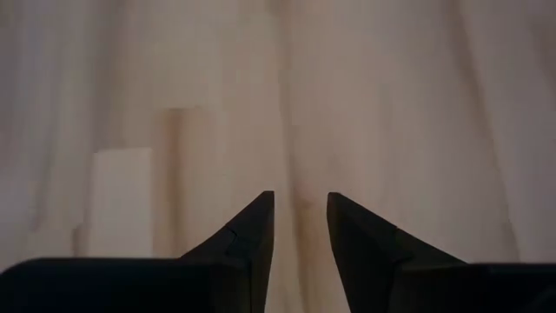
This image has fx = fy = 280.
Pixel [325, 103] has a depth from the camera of 20 cm.
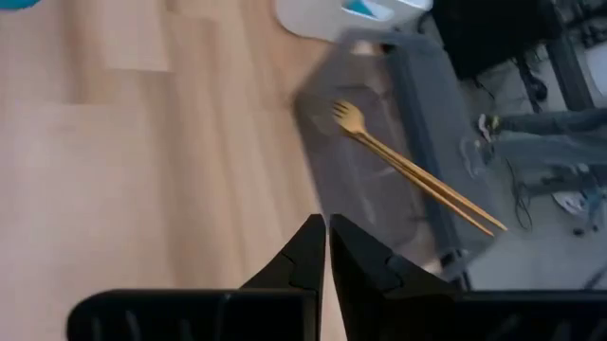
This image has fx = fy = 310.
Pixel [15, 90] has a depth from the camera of 18 cm.
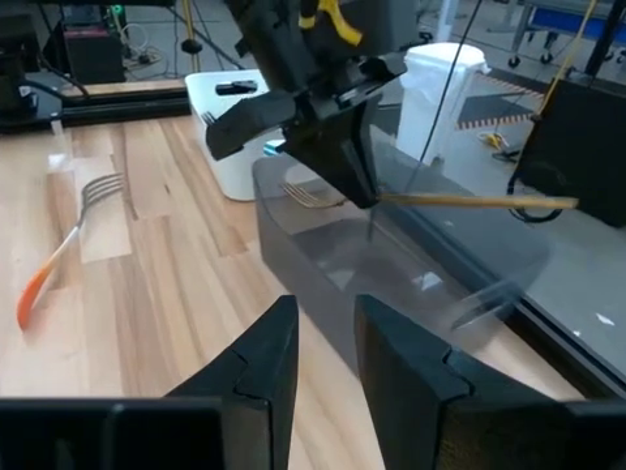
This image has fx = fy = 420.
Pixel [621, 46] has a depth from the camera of 325 cm.
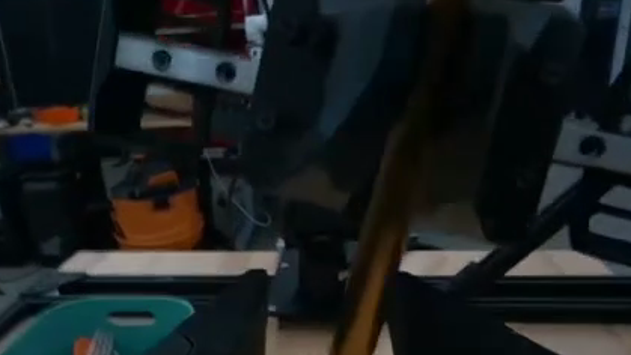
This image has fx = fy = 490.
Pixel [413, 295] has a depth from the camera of 9 cm.
